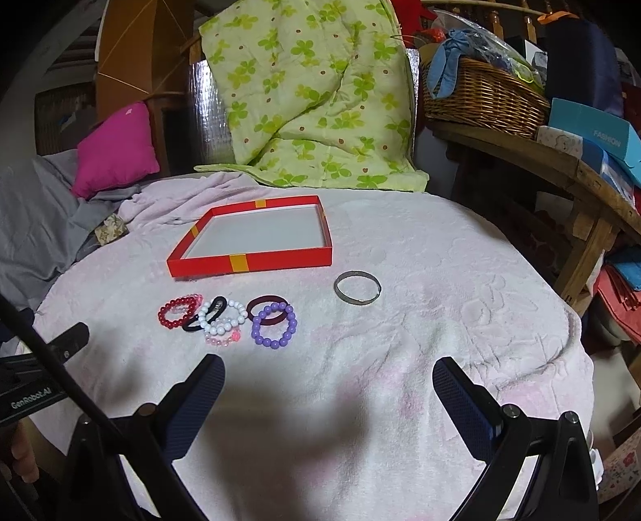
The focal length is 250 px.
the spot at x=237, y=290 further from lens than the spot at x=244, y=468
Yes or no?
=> Yes.
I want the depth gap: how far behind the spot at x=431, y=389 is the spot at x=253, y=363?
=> 3.6 centimeters.
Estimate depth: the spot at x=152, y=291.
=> 34.7 centimeters.
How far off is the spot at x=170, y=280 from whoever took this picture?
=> 37.1 centimeters.
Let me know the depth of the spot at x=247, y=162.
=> 94.7 centimeters.
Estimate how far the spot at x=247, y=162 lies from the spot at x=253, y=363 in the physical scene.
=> 90.3 centimeters.
